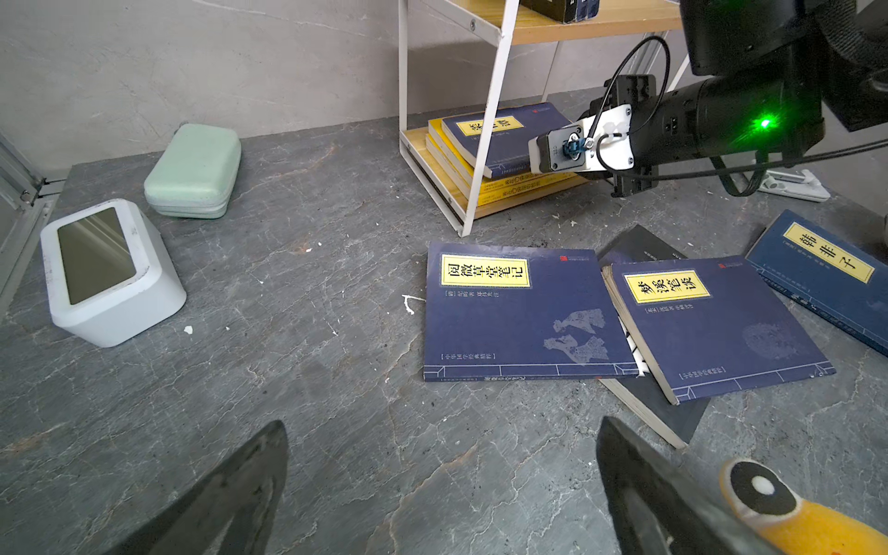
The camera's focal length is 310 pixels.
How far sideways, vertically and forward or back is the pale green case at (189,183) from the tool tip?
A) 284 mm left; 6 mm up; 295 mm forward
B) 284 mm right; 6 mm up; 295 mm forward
A

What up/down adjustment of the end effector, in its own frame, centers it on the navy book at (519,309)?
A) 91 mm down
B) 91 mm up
A

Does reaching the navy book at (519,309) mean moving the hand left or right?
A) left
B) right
B

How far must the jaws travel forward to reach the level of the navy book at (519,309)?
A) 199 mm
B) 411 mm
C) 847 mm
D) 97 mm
A

